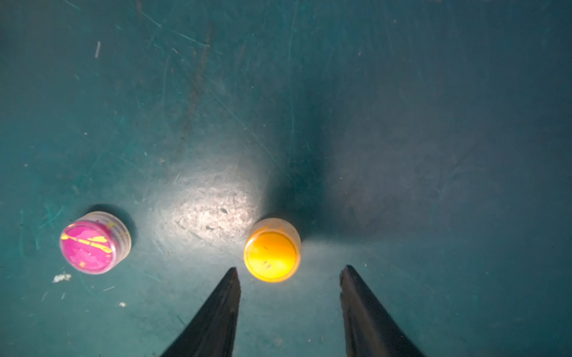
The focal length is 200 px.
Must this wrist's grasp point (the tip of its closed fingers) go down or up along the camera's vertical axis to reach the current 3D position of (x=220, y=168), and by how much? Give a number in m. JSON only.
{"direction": "up", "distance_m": 0.050}

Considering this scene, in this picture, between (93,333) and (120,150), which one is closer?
(120,150)

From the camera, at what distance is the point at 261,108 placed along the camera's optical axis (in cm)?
11.0

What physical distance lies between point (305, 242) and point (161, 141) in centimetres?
10.3

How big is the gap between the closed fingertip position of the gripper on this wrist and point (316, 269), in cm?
4.2

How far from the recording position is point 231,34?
4.04 inches

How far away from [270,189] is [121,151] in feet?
0.291

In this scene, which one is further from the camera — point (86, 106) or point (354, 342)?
point (86, 106)

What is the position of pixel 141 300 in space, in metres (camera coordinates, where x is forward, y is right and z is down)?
(0.139, -0.101, 0.086)

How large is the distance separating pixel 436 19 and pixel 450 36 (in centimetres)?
1.1

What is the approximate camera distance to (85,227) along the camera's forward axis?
0.115 metres

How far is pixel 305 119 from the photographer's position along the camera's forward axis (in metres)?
0.111

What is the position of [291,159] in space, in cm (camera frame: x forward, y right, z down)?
(11.5, 0.3, -0.4)

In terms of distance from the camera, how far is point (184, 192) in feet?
0.396

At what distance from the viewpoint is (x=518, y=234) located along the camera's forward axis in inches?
4.87

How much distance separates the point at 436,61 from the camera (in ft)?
0.340

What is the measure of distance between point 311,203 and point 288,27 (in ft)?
0.293

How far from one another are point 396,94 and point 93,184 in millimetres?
182

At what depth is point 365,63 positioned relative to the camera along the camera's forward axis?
0.104m

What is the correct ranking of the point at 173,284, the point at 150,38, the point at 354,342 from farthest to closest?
the point at 173,284 → the point at 150,38 → the point at 354,342

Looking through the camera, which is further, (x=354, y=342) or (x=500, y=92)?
(x=500, y=92)

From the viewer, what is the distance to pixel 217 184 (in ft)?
0.391

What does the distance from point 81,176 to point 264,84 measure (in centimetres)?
12.1

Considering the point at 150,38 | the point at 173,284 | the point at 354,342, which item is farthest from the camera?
the point at 173,284

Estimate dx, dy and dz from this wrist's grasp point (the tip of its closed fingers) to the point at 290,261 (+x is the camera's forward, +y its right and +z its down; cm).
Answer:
(1.4, 0.2, -0.3)

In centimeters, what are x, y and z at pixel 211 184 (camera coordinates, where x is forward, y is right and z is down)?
(11.9, -4.5, 1.0)

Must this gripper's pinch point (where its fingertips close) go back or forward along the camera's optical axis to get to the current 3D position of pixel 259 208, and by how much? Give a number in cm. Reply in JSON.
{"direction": "forward", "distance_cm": 2.7}
